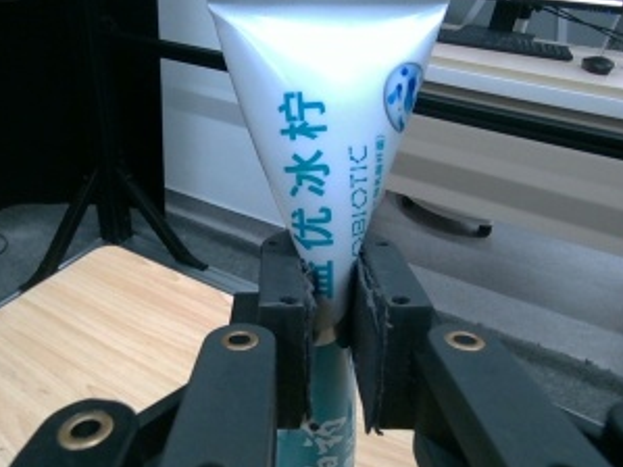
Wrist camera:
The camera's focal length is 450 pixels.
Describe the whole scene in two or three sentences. A black two-jawed gripper holds a white tube with teal Chinese lettering above a light wood-grain table. Behind it are a black metal frame and a pale desk with a keyboard and a mouse on it. The floor beneath is grey.
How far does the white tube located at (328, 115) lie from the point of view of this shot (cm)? 7.5 centimetres
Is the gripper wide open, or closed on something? Closed on something
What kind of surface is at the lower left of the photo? A light wood-grain tabletop
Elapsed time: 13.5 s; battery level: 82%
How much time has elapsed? The elapsed time is 13.5 s.
